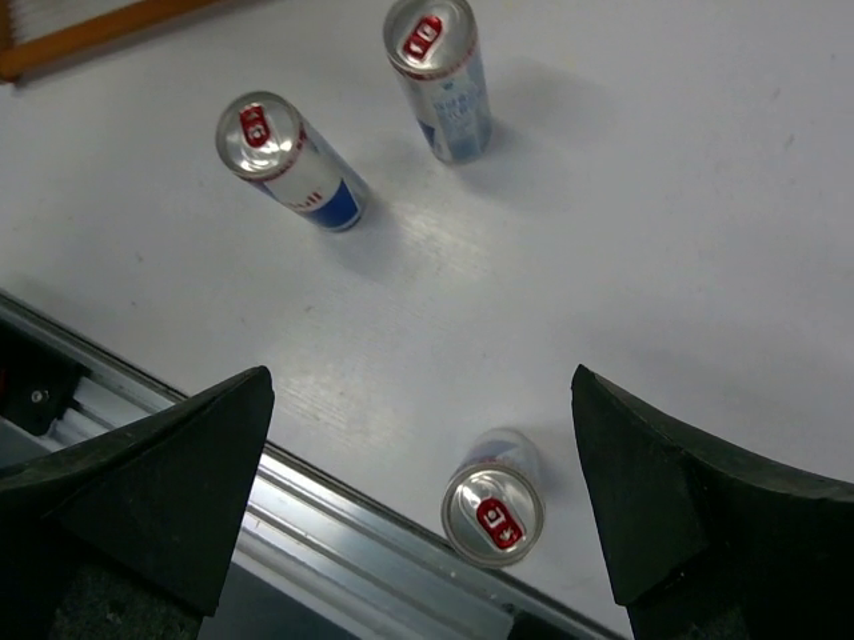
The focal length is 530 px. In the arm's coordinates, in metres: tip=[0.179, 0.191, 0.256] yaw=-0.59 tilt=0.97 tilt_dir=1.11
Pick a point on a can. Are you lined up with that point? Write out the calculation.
Can: pixel (429, 34)
Spot straight below the gripper: (497, 370)
Offset right in the picture ≈ -0.025 m
Offset up in the picture ≈ 0.184 m
Picture right, in the arm's axes = (cos(yaw), sin(yaw)) = (cos(-0.59), sin(-0.59)) = (0.831, -0.556)
Picture up, in the arm's axes = (-sin(yaw), cos(yaw)) = (0.556, 0.831)
Move = offset right × picture right + offset up × picture up = -0.025 × (0.831, -0.556) + 0.184 × (0.556, 0.831) = (0.082, 0.167) m
Target = tip + move = (0.179, 0.191) + (0.082, 0.167) = (0.261, 0.358) m
Distance to move = √(0.082² + 0.167²) = 0.186 m
Lined up (within 0.02 m)? 0.186 ≥ 0.02, so no
